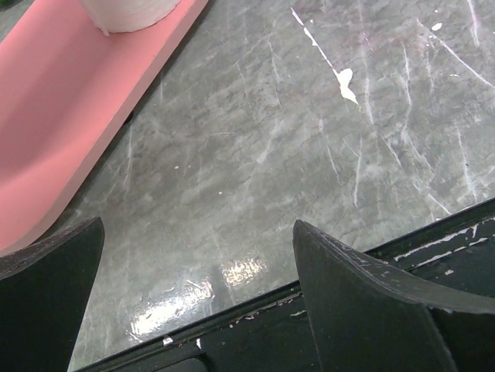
Tell me the sideways offset of the plain white roll relative to the end effector.
(A) left 7.5 cm
(B) right 7.5 cm
-> A
Ignoring left-right and up-down, how far ahead of the fingers along the approach axis is the plain white roll?
(A) 120.5 cm
(B) 21.3 cm
(C) 38.0 cm
(D) 67.7 cm
-> B
